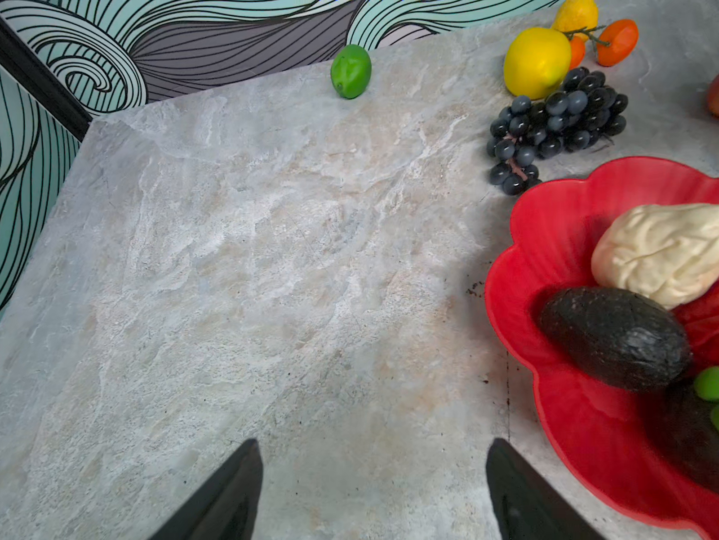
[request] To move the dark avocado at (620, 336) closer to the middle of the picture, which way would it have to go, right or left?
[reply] Left.
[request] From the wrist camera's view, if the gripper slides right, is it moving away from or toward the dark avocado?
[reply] Toward.
